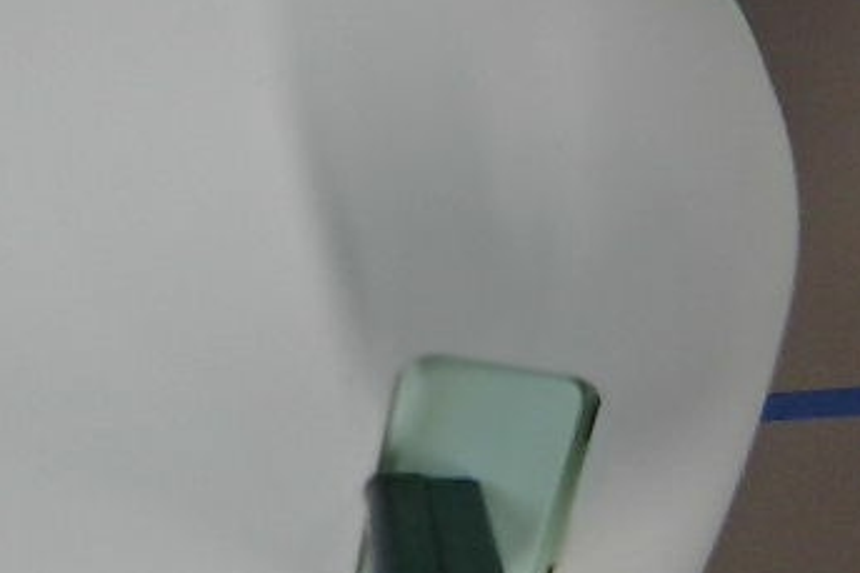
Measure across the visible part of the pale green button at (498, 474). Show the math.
Actual span ≈ 2.6 cm
Endpoints: (382, 442), (570, 494)
Apparent span = √((570 − 382)² + (494 − 442)²) = 195 px
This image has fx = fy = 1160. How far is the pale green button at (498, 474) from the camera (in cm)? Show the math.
Distance = focal length × actual span / apparent span = 1160 × 2.6 / 195 = 15.5 cm
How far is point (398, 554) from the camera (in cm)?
13.6
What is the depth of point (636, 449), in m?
0.151
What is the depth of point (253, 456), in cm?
15.1
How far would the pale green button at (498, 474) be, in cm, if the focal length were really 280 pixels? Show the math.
Distance = focal length × actual span / apparent span = 280 × 2.6 / 195 = 3.7 cm
